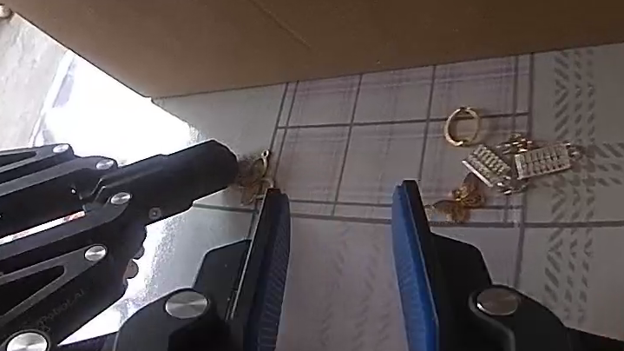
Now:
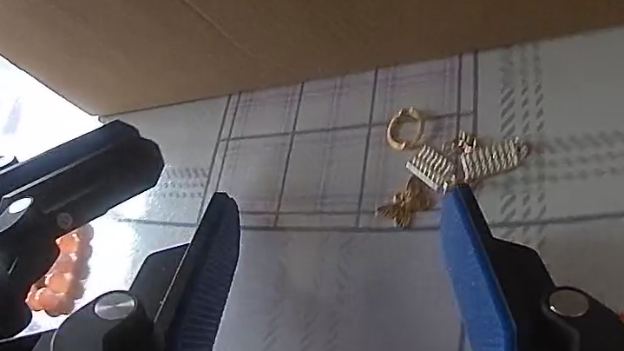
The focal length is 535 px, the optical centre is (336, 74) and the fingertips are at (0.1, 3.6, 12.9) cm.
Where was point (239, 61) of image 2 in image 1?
[297, 52]
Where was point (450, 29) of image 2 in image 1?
[505, 31]
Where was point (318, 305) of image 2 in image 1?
[372, 294]
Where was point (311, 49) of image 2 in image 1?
[369, 43]
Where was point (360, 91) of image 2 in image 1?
[418, 86]
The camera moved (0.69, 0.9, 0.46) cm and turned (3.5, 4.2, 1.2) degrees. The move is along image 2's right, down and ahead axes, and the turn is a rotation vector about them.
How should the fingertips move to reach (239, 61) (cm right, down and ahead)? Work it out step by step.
In image 1: (297, 52)
Lens distortion: small
Without the rotation = (297, 52) rotated by (-3.5, -4.2, -1.2) degrees = (257, 86)
Parallax in y = 86 - 61 = 25 px
Pixels from centre = 86 - 74 = 12 px
Depth = (focal length × move down - pixels from centre × move ahead) / parallax = (535 × 0.9 - 12 × 0.46) / 25 = (481.5 - 5.52) / 25 = 475.98 / 25 = 19.0 cm
Right of the camera = (x - centre x) × depth / focal length = (239 - 336) × 19.0 / 535 = -3.4 cm
Down from the camera = (y - centre y) × depth / focal length = (61 - 74) × 19.0 / 535 = -0.5 cm
From the fingertips = (right, down, depth) - fingertips = (-3.4, -0.5, 19.0) - (0.1, 3.6, 12.9) = (-3.5, -4.1, 6.1) cm
Would closing now pinch that exact spot? no
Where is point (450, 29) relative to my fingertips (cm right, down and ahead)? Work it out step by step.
In image 1: (505, 31)
Lens distortion: small
Without the rotation = (505, 31) rotated by (-3.5, -4.2, -1.2) degrees = (462, 61)
Parallax in y = 61 - 29 = 32 px
Pixels from centre = 61 - 74 = -13 px
Depth = (focal length × move down - pixels from centre × move ahead) / parallax = (535 × 0.9 - (-13) × 0.46) / 32 = (481.5 - (-5.98)) / 32 = 487.48 / 32 = 15.2 cm
Right of the camera = (x - centre x) × depth / focal length = (450 - 336) × 15.2 / 535 = 3.2 cm
Down from the camera = (y - centre y) × depth / focal length = (29 - 74) × 15.2 / 535 = -1.3 cm
From the fingertips = (right, down, depth) - fingertips = (3.2, -1.3, 15.2) - (0.1, 3.6, 12.9) = (3.1, -4.9, 2.3) cm
Would closing now pinch that exact spot? no
